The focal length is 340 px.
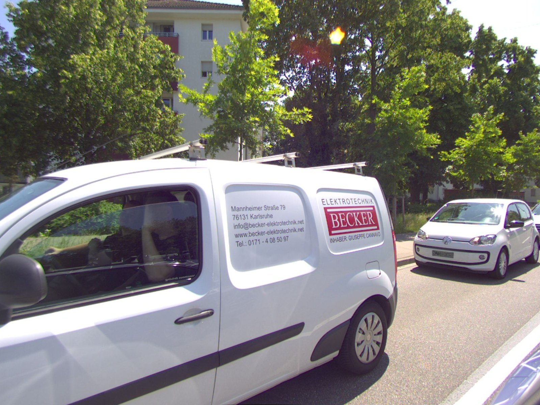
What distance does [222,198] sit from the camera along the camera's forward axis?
2102 millimetres

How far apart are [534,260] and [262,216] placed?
27.6ft

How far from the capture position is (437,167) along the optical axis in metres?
25.2

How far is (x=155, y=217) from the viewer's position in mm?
1782

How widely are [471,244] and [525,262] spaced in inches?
101

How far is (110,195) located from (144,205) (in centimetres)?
19

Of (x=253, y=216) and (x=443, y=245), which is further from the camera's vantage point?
(x=443, y=245)

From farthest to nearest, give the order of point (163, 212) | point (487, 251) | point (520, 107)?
point (520, 107)
point (487, 251)
point (163, 212)

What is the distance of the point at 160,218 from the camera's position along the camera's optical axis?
1913 millimetres

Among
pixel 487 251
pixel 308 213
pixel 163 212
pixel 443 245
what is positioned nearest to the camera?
pixel 163 212

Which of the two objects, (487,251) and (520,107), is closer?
(487,251)

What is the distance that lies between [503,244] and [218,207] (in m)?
6.28

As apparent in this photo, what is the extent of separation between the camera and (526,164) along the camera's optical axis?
23.3 metres

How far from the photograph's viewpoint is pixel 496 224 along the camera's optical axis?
6.54m

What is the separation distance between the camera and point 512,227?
6.75 m

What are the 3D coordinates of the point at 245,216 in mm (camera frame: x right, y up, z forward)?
(-162, -86, 2175)

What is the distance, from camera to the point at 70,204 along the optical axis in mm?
1557

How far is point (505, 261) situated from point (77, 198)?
23.4ft

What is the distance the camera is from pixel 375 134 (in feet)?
44.8

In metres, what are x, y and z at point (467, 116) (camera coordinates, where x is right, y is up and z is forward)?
(14.19, 6.00, 24.42)

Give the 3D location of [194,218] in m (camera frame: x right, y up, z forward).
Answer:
(-0.48, -0.10, 2.10)

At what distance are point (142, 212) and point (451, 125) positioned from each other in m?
27.6

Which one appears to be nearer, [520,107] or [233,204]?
[233,204]
